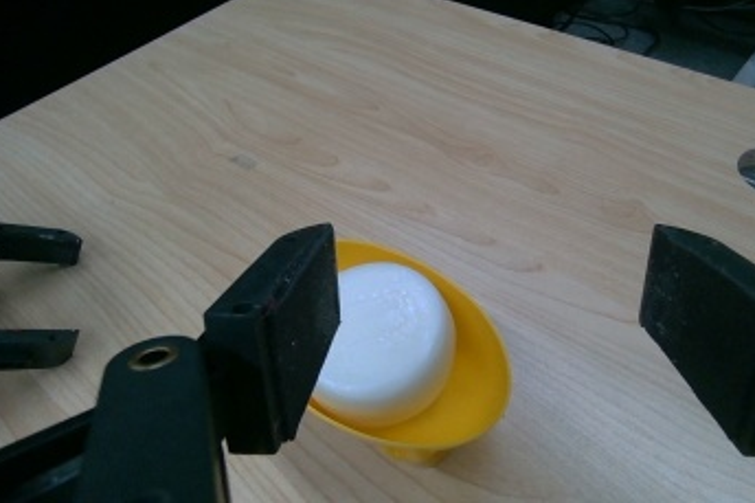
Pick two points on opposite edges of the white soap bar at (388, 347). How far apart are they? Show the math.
Real span ≈ 6.2 cm
Opposite edges: (373, 424), (405, 270)
Span in pixels = √((405 - 373)² + (424 - 270)²) = 157 px
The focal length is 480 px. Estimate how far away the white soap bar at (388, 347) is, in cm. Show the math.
Distance = focal length · real span / span in pixels = 480 · 6.2 / 157 = 19.0 cm
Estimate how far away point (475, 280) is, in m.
0.27
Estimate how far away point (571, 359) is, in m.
0.24
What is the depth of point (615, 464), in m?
0.21
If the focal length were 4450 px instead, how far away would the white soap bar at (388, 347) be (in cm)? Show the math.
Distance = focal length · real span / span in pixels = 4450 · 6.2 / 157 = 175.7 cm
